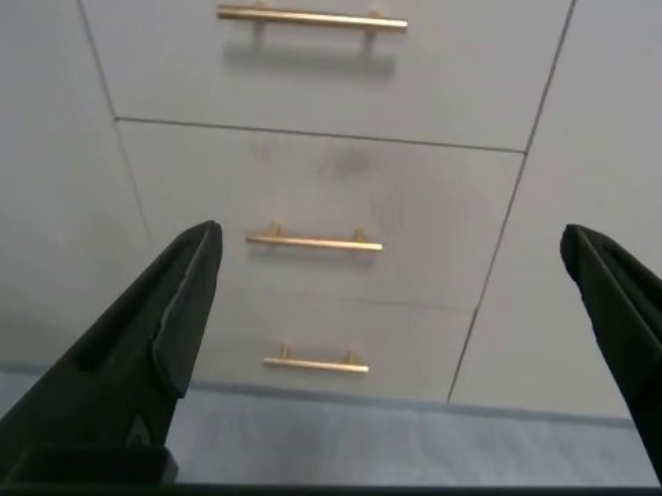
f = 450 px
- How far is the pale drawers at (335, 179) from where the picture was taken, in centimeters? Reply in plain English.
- The pale drawers at (335, 179) sits 46.4 cm from the camera.
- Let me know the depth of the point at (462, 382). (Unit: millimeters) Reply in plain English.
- The point at (462, 382) is at a depth of 706 mm.
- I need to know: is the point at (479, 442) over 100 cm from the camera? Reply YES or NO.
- NO
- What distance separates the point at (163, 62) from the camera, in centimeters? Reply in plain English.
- The z-distance from the camera to the point at (163, 62) is 39.7 cm.
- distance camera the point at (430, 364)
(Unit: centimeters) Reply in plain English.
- The point at (430, 364) sits 67.2 cm from the camera.
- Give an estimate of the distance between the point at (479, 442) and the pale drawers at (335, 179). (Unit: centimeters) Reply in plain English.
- The 3D distance between the point at (479, 442) and the pale drawers at (335, 179) comes to 52.2 cm.
